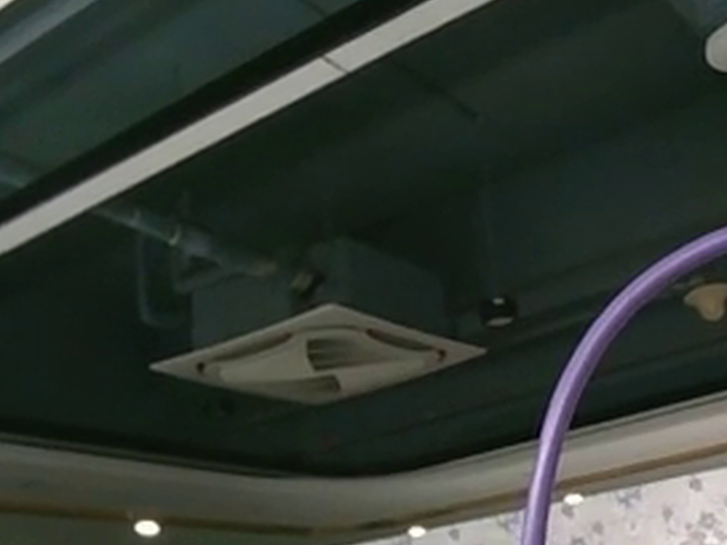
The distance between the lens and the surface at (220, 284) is 3.90 m.
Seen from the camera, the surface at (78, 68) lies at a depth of 2.82 m.
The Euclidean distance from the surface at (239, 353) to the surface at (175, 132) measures 1.68 m.
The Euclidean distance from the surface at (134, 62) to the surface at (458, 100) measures 0.99 m.
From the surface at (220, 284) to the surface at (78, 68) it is 1.24 m.
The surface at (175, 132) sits 2.32 m from the camera.
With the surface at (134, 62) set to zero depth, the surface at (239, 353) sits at 1.09 m.
